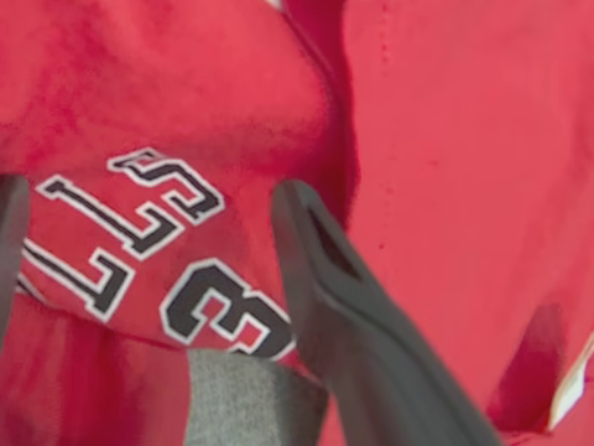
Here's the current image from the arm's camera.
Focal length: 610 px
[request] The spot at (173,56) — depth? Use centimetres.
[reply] 9.6 cm.
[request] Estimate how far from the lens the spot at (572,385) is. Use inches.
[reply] 7.3 in.
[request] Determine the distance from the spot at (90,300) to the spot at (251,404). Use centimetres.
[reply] 5.3 cm.
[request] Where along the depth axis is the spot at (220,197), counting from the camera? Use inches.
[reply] 4.4 in.
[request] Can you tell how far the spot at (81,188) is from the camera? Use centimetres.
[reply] 9.5 cm.
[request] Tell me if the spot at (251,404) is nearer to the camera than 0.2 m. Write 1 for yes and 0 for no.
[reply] 1
